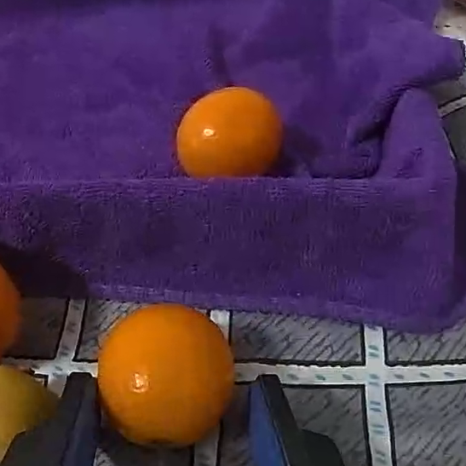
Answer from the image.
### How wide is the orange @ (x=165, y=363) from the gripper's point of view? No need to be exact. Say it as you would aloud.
three centimetres

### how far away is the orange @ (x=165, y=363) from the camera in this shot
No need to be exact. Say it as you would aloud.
eleven centimetres

